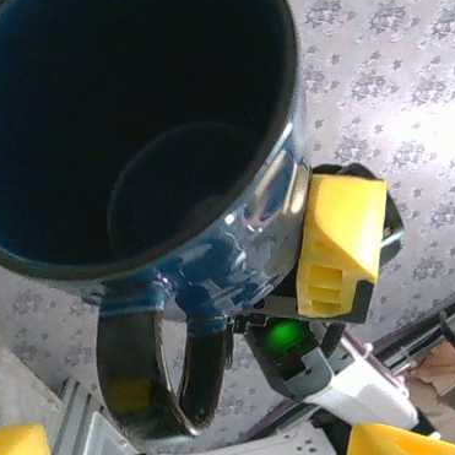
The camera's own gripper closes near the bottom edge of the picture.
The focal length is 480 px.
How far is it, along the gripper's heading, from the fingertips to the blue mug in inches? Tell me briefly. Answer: Something like 4.3 inches.
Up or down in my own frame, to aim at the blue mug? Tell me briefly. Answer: Direction: up.
